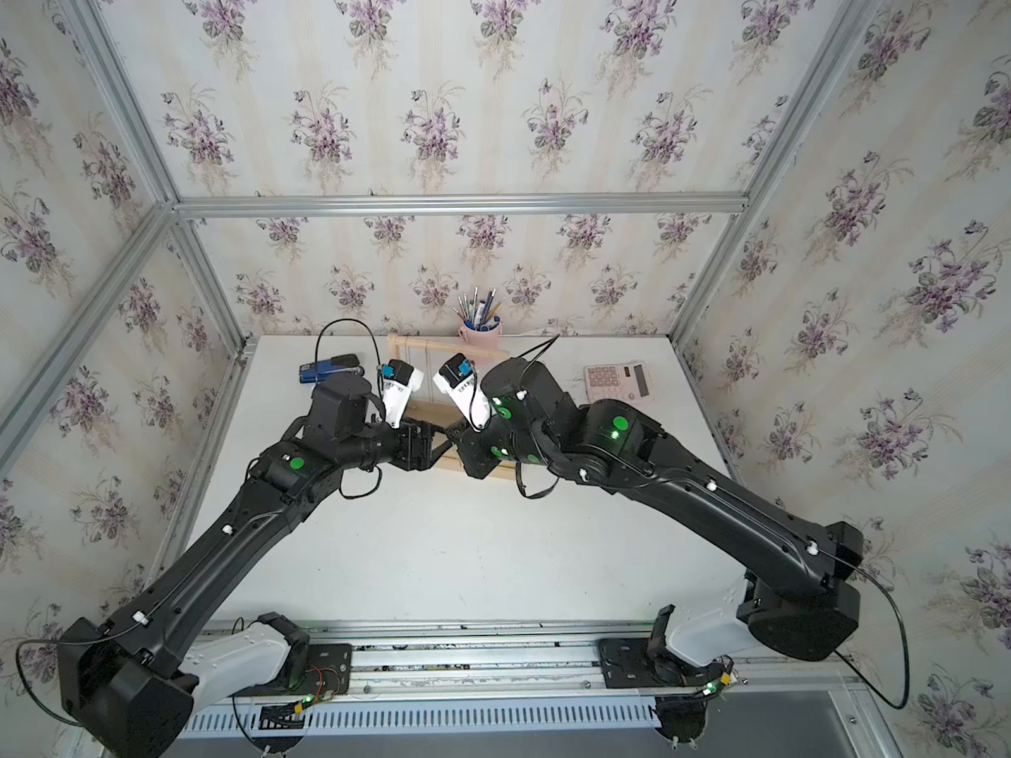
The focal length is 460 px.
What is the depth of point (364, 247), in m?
1.065
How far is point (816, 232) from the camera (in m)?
0.836
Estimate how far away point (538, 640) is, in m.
0.786
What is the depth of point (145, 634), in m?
0.393
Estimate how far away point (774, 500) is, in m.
0.941
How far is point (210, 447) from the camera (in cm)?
105.1
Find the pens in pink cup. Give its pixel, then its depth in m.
(479, 314), 1.137 m
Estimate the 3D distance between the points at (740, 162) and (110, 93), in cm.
116.5
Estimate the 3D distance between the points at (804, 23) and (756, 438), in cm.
75.4
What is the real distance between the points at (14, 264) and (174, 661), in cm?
57.8
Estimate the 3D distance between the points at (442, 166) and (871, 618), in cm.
108.2
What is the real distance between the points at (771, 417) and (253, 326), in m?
1.230
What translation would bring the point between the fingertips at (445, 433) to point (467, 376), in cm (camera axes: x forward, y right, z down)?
-10.9, 2.7, -7.9
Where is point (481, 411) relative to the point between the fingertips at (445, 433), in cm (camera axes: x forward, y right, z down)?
-13.0, 4.1, -3.9
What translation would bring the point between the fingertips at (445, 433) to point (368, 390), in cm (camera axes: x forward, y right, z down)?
-9.8, -9.4, -6.2
